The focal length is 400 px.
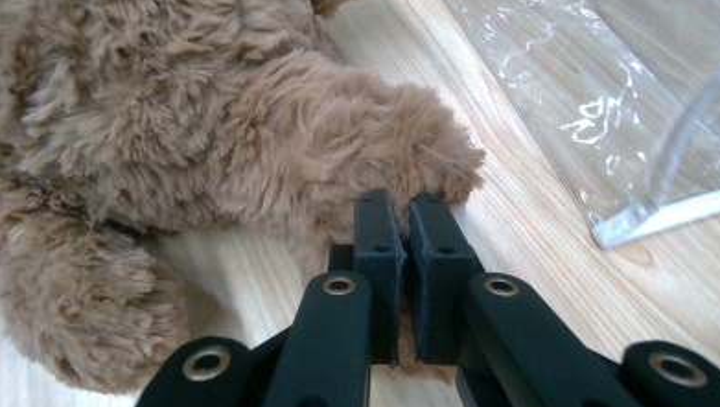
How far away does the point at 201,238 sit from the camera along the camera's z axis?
0.185m

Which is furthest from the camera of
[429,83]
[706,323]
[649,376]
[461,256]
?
[429,83]

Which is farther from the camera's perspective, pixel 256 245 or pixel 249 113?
pixel 256 245

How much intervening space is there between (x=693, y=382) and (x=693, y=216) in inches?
7.58

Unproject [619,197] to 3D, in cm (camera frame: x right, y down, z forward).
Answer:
(13.4, -0.3, 20.6)

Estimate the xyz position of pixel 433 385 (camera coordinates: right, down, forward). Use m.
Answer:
(0.029, 0.072, 0.157)

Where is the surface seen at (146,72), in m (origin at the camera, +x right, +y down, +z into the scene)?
(-0.065, -0.040, 0.120)

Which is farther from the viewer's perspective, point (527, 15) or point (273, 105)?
point (527, 15)

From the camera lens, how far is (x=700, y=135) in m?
0.230

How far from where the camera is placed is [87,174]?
0.432ft

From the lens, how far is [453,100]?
23.7 cm

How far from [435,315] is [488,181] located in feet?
0.465

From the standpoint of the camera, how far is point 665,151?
0.222 meters

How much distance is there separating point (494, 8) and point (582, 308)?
0.214 metres

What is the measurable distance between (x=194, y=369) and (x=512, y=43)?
27.6 cm

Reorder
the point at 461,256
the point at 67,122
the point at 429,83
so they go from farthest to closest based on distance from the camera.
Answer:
the point at 429,83, the point at 67,122, the point at 461,256

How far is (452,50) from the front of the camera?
26.0cm

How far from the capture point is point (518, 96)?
24.1 centimetres

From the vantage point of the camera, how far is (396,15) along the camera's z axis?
0.904 feet

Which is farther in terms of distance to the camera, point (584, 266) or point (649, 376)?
point (584, 266)

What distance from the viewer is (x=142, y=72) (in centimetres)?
11.9

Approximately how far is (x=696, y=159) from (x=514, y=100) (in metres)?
0.102

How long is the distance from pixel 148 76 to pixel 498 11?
24.8 centimetres
